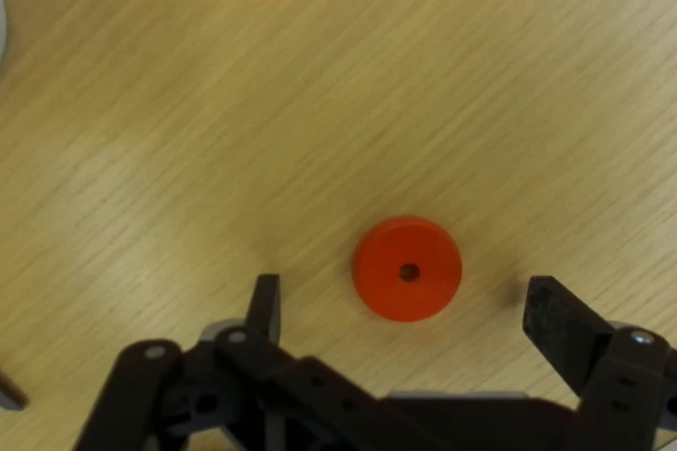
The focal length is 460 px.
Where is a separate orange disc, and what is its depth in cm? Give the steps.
Location: (406, 264)
Opposite edges: (353, 269), (461, 269)
Apparent size = 461 - 353 = 108 px
Real size ≈ 3.7 cm
Distance = focal length · real size / apparent size = 460 · 3.7 / 108 = 15.8 cm
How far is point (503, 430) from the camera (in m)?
0.087
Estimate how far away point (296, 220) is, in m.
0.160
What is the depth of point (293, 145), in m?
0.153
